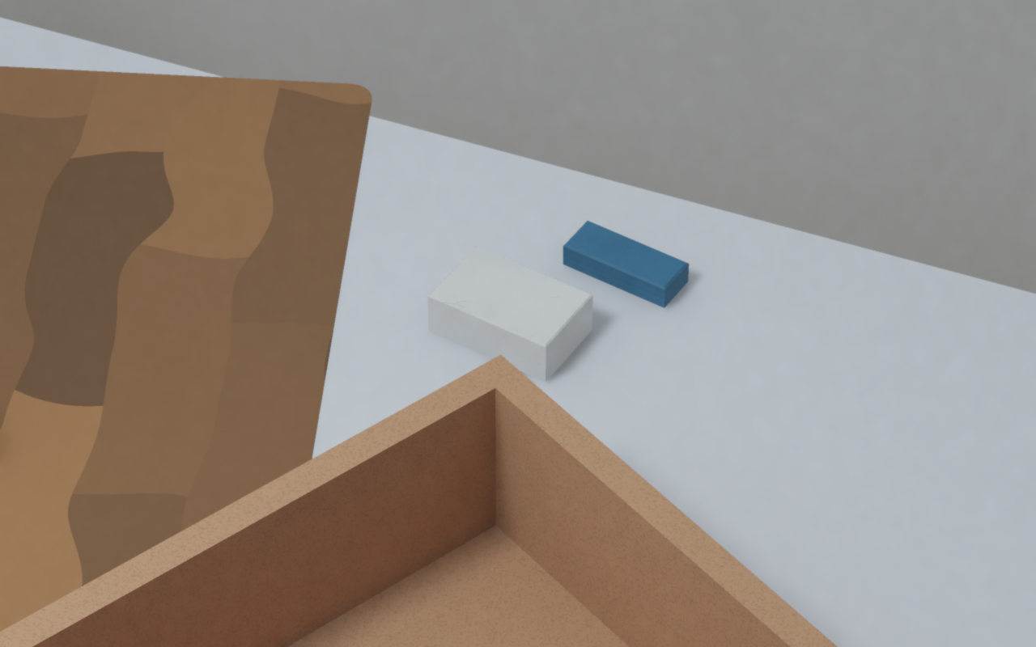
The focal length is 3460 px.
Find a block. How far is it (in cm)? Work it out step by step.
Pixel: (626, 264)
Edge pixels: (569, 239), (681, 288)
Size in the image = √((681 - 569)² + (288 - 239)²) = 122 px
Physical size ≈ 5.0 cm
Distance from the camera = focal length × physical size / size in the image = 3460 × 5.0 / 122 = 141.8 cm
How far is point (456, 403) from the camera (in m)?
1.238
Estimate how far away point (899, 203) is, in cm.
169.4
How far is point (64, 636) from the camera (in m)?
1.162
